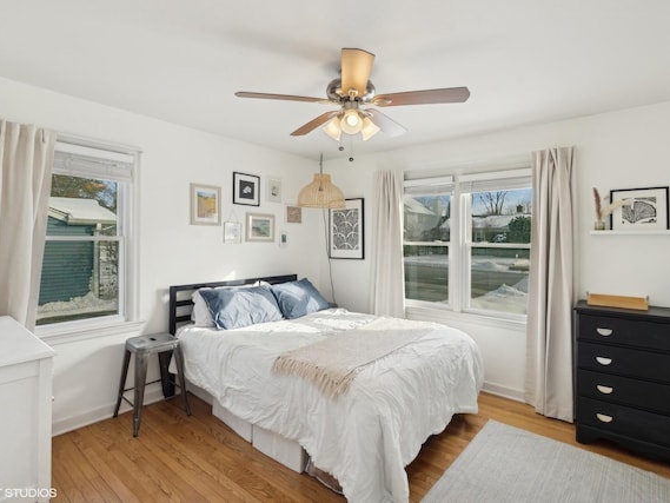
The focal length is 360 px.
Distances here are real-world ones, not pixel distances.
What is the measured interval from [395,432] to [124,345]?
2.39 meters

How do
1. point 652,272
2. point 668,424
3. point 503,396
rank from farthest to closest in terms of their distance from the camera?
point 503,396
point 652,272
point 668,424

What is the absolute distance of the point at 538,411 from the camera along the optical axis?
3.05m

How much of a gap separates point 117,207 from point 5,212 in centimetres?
77

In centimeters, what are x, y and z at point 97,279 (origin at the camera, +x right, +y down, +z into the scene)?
(-199, 24, 299)

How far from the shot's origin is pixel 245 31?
1815mm

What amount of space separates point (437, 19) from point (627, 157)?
2.16 metres

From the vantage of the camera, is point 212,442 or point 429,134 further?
point 429,134

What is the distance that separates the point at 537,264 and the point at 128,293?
3566mm

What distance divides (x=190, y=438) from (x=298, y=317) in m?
1.36

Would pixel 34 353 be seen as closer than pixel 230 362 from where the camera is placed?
Yes

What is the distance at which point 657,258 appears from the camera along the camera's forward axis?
2696mm

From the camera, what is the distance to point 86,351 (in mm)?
2807

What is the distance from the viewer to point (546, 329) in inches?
119

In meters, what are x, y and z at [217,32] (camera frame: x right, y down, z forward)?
(-0.61, -1.13, 1.83)

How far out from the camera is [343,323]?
3291 millimetres

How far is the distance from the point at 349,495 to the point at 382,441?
31 centimetres

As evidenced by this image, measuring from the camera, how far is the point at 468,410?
2.73m

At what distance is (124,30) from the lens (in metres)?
1.82

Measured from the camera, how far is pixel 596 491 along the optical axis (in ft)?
6.84

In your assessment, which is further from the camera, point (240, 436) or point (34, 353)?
point (240, 436)

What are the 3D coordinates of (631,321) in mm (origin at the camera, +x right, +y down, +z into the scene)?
(2037, 477, 2427)

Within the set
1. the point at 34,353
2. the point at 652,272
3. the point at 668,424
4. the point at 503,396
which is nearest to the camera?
the point at 34,353
